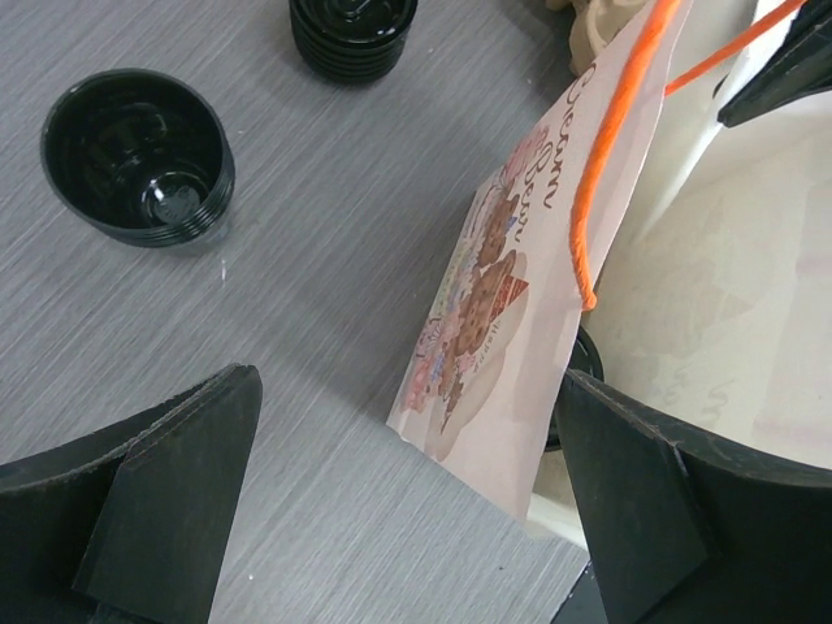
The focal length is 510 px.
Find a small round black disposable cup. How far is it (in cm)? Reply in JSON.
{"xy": [137, 159], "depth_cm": 31.9}
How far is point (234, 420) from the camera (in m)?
0.13
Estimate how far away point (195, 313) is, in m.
0.38
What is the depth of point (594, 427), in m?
0.12
